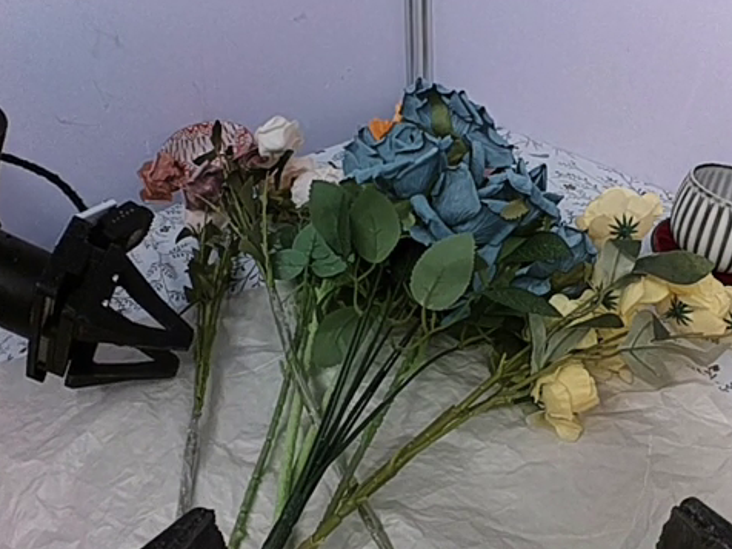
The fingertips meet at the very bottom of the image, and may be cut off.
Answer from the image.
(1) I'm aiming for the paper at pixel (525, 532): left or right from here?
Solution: right
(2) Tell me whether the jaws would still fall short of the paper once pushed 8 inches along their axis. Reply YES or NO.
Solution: NO
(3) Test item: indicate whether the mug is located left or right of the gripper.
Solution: right
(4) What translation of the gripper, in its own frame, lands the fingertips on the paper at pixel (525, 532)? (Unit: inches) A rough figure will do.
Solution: 2 inches to the right, 6 inches down, 4 inches forward
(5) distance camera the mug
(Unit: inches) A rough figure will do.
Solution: 15 inches
